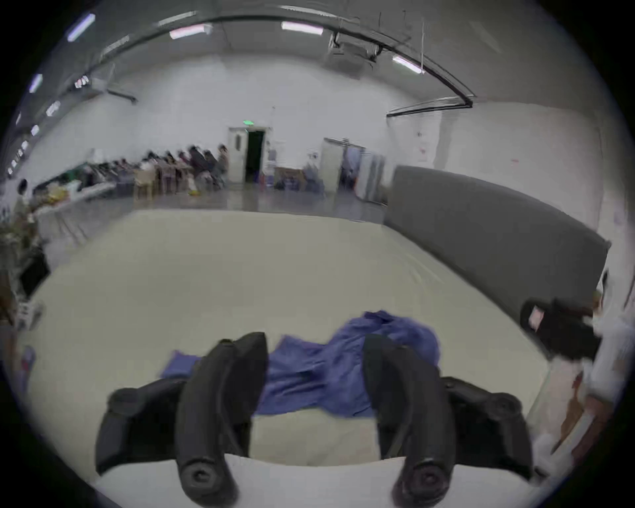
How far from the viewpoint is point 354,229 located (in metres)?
1.186

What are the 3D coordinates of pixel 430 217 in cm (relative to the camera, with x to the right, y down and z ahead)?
(67.8, -22.4, 99.0)

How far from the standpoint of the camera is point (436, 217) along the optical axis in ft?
3.066

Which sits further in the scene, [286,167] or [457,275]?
[286,167]

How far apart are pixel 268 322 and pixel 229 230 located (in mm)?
625

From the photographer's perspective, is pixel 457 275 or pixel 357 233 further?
pixel 357 233

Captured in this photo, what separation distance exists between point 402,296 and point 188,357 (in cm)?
62.1

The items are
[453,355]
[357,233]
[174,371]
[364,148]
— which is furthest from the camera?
[364,148]

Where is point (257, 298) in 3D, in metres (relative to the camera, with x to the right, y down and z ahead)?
(-0.158, 0.116, 0.474)

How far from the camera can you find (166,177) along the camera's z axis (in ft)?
12.438

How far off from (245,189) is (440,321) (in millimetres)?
6076

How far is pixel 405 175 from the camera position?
3.842ft

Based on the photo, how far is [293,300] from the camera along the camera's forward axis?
49.3 cm

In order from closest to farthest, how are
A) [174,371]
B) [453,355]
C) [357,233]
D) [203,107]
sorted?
[174,371]
[453,355]
[357,233]
[203,107]

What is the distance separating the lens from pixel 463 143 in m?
5.201

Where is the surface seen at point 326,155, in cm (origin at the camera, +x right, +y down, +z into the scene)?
(35.0, -385.8, 661.6)

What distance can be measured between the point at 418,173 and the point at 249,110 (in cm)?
691.2

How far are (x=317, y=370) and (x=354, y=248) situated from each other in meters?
0.663

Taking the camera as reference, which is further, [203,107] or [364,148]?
[364,148]

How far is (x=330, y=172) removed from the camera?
6976 millimetres

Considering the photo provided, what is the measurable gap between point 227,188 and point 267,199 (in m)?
1.790

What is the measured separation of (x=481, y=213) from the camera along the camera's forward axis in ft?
2.122

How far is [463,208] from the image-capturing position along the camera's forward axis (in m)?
0.749
